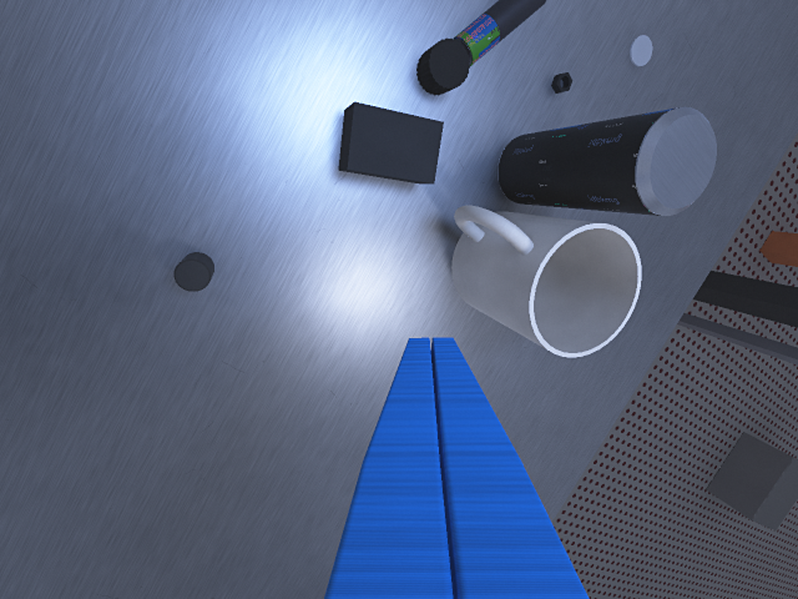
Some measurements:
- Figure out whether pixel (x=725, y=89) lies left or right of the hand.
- That's right.
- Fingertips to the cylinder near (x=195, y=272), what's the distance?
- That's about 0.171 m.
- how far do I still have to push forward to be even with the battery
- Still 0.231 m.
